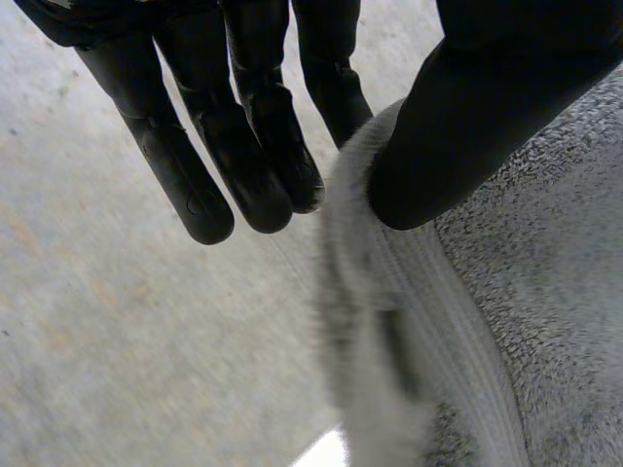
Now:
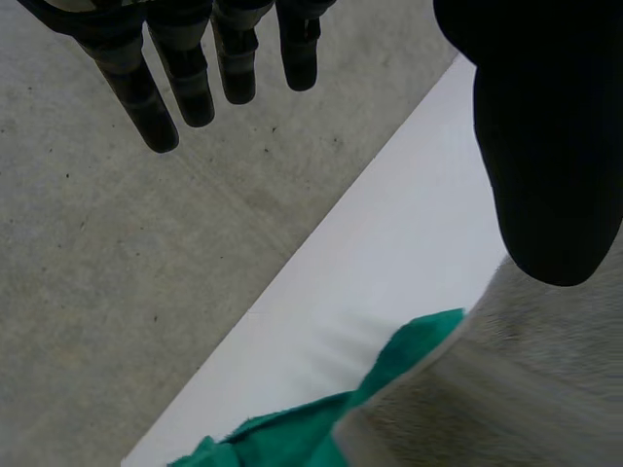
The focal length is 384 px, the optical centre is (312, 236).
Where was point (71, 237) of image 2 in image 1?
[221, 340]
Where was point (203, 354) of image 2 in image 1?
[295, 455]
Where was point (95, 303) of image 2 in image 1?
[226, 394]
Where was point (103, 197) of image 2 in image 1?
[249, 313]
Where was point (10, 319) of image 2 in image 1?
[168, 396]
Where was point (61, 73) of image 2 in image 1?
[242, 221]
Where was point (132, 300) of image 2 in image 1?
[252, 397]
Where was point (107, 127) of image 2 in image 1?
[262, 261]
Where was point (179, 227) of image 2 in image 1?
[297, 343]
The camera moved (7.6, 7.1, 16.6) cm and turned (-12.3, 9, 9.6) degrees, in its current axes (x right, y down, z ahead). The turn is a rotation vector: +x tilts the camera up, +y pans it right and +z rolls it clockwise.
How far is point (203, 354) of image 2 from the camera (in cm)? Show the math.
Match in image 1: (295, 455)
Lens distortion: small
With the camera's turn undone = (295, 455) rotated by (12.3, -9, -9.6) degrees = (266, 363)
Parallax in x = 266 - 203 = 63 px
Pixels from centre = 266 - 312 = -46 px
Depth = (focal length * move right - pixels from centre * move ahead) / parallax = (384 * 7.6 - (-46) * 16.6) / 63 = (2918.4 - (-763.6)) / 63 = 3682 / 63 = 58.4 cm
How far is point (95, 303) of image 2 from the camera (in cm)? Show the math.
Match in image 1: (226, 394)
Lens distortion: small
With the camera's turn undone = (226, 394) rotated by (12.3, -9, -9.6) degrees = (189, 325)
Parallax in x = 189 - 95 = 94 px
Pixels from centre = 189 - 312 = -123 px
Depth = (focal length * move right - pixels from centre * move ahead) / parallax = (384 * 7.6 - (-123) * 16.6) / 94 = (2918.4 - (-2041.8)) / 94 = 4960.2 / 94 = 52.8 cm
